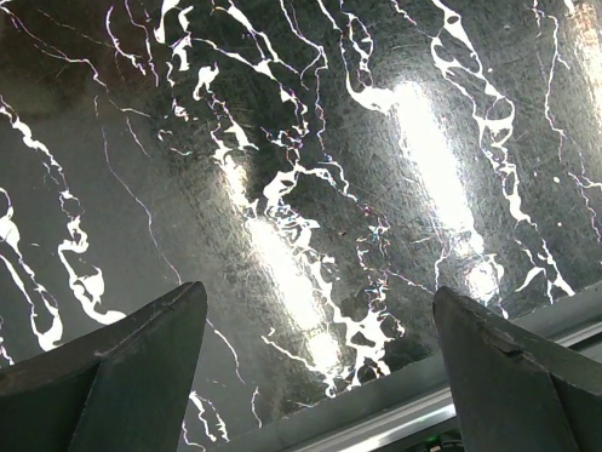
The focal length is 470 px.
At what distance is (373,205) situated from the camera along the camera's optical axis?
0.989 ft

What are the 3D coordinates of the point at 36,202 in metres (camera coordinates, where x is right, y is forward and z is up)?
(-0.164, 0.301, 0.014)

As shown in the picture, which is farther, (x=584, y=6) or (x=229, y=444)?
(x=229, y=444)

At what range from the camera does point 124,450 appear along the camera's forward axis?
9.1cm

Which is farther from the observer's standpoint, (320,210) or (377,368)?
(377,368)

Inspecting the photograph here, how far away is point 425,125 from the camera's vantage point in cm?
29.1

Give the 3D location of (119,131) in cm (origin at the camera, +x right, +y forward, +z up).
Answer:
(-11.0, 29.2, 5.7)

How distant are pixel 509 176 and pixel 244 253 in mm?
178

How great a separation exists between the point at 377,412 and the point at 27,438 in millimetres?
321

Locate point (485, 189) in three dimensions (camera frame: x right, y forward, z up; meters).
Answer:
(0.119, 0.299, 0.023)

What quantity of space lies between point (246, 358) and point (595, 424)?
11.08 inches

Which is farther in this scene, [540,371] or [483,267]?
[483,267]

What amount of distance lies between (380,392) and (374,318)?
0.207ft

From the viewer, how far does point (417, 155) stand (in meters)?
0.295

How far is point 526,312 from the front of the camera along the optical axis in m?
0.317

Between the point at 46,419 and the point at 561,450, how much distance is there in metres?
0.075

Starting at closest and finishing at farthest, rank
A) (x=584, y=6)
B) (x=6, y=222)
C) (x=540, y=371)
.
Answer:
(x=540, y=371) → (x=584, y=6) → (x=6, y=222)

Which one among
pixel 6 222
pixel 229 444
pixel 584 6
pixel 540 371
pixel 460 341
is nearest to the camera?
pixel 540 371

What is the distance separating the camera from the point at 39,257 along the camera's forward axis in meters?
0.308

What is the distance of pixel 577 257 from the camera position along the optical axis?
30.9 centimetres

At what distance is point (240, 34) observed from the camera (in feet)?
0.920

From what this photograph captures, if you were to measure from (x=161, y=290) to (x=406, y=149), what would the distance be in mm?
182

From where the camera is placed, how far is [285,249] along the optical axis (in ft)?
1.009
